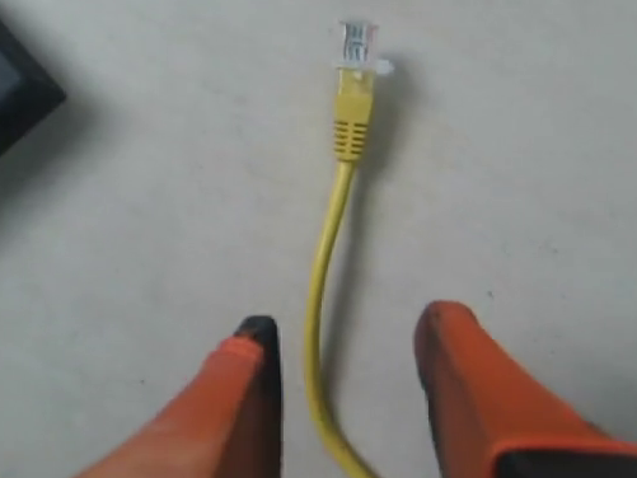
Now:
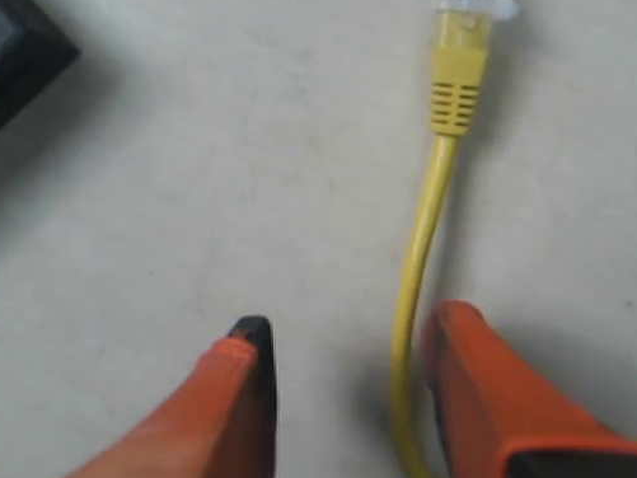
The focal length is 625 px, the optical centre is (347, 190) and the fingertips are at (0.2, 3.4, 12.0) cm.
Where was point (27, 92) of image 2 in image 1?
[23, 126]
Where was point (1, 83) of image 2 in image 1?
[5, 118]
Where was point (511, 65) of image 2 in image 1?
[398, 111]
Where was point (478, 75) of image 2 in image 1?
[366, 116]
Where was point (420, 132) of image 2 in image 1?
[327, 160]
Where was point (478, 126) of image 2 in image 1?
[371, 155]
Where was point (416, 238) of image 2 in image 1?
[322, 242]
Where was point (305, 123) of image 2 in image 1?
[241, 153]
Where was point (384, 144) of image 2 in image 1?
[300, 169]
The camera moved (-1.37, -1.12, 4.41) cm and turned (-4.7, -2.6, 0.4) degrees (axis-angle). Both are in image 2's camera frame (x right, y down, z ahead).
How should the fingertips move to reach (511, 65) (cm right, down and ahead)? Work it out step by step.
Match in image 1: (398, 111)
Lens distortion: small
Corrected for the turn = (398, 111) rotated by (4.7, 2.6, -0.4) degrees = (427, 57)
Shift in x = 427 - 511 = -84 px
Pixels from centre = 427 - 347 = 80 px
Depth = (focal length * move right - pixels from centre * move ahead) / shift = (625 * (-1.37) - 80 * 4.41) / (-84) = (-856.25 - 352.8) / (-84) = -1209.05 / (-84) = 14.4 cm
Right of the camera = (x - centre x) * depth / focal length = (511 - 347) * 14.4 / 625 = 3.8 cm
Down from the camera = (y - centre y) * depth / focal length = (65 - 190) * 14.4 / 625 = -2.9 cm
Offset = (right, down, depth) - fingertips = (3.8, -2.9, 14.4) - (0.2, 3.4, 12.0) = (3.6, -6.3, 2.4) cm
Between the fingers? no
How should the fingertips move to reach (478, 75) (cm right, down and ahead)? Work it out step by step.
Match in image 1: (366, 116)
Lens distortion: small
Corrected for the turn = (366, 116) rotated by (4.7, 2.6, -0.4) degrees = (394, 63)
Shift in x = 394 - 478 = -84 px
Pixels from centre = 394 - 347 = 47 px
Depth = (focal length * move right - pixels from centre * move ahead) / shift = (625 * (-1.37) - 47 * 4.41) / (-84) = (-856.25 - 207.27) / (-84) = -1063.52 / (-84) = 12.7 cm
Right of the camera = (x - centre x) * depth / focal length = (478 - 347) * 12.7 / 625 = 2.7 cm
Down from the camera = (y - centre y) * depth / focal length = (75 - 190) * 12.7 / 625 = -2.3 cm
Offset = (right, down, depth) - fingertips = (2.7, -2.3, 12.7) - (0.2, 3.4, 12.0) = (2.5, -5.7, 0.7) cm
Between the fingers? no
